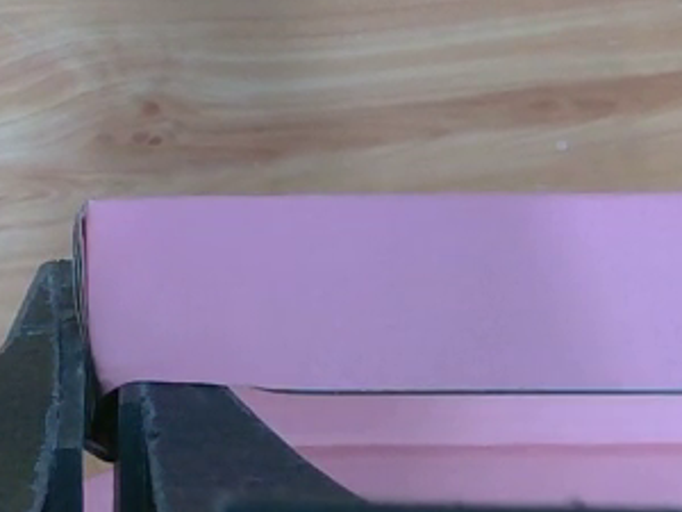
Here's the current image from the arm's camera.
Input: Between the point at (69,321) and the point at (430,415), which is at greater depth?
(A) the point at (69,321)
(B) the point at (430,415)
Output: B
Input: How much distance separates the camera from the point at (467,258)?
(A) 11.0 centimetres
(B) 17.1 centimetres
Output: A
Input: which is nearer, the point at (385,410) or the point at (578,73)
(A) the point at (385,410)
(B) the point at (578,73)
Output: A
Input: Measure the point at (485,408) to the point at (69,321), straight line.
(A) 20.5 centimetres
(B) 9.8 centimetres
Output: B
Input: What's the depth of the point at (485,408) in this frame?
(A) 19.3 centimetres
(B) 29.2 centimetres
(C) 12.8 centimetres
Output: A
